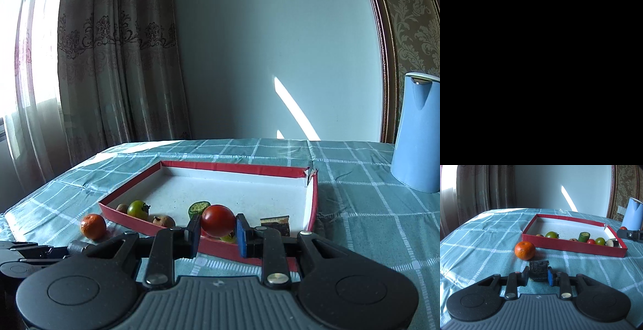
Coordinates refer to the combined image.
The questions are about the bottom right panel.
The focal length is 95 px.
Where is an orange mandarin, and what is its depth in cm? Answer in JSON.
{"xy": [525, 250], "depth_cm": 18.6}
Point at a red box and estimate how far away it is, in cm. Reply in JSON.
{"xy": [573, 244], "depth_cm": 21.3}
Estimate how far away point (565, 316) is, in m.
0.042
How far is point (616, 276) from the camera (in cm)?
15.3
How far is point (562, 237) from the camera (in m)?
0.284
